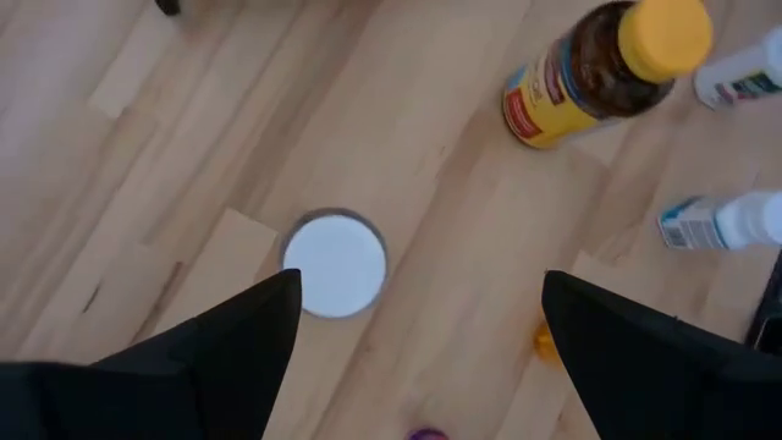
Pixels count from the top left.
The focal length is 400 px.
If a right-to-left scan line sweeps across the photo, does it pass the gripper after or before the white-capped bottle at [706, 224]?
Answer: After
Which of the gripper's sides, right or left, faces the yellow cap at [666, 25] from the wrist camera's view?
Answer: Right
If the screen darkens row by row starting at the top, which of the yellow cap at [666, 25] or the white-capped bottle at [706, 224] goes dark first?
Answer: The yellow cap
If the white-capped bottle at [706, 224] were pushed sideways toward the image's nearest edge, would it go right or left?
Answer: Right
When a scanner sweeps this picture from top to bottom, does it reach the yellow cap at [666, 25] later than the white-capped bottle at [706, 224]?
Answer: No
